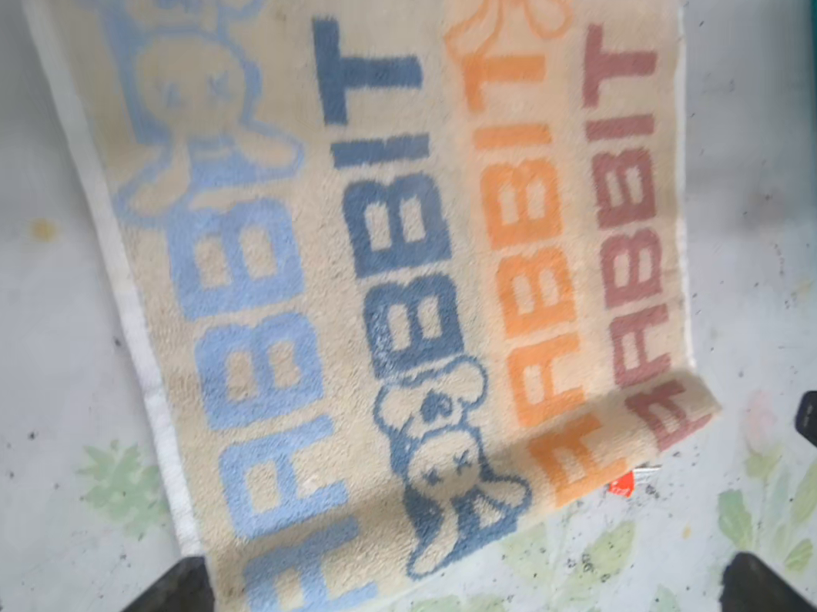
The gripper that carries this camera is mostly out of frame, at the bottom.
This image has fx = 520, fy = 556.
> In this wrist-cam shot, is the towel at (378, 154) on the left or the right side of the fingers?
Left.
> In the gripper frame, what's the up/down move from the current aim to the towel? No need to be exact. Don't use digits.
Up: four centimetres.
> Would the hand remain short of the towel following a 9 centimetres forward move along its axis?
Yes.
